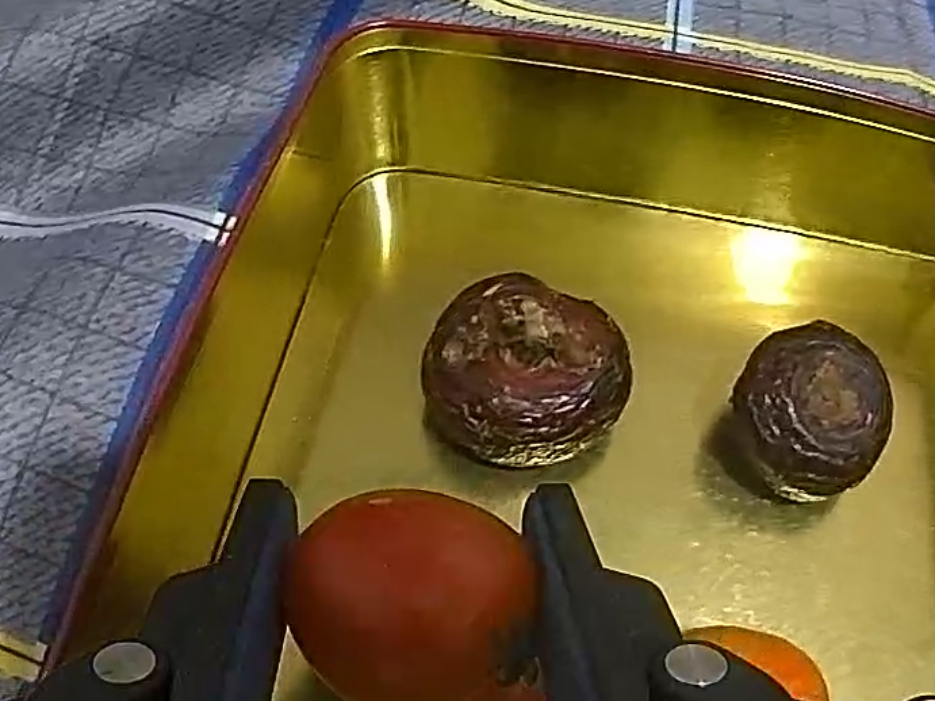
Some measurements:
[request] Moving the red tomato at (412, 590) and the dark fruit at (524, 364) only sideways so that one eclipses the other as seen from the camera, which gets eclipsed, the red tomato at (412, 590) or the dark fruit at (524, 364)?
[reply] The dark fruit.
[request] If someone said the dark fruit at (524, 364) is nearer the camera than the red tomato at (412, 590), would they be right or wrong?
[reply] Wrong.
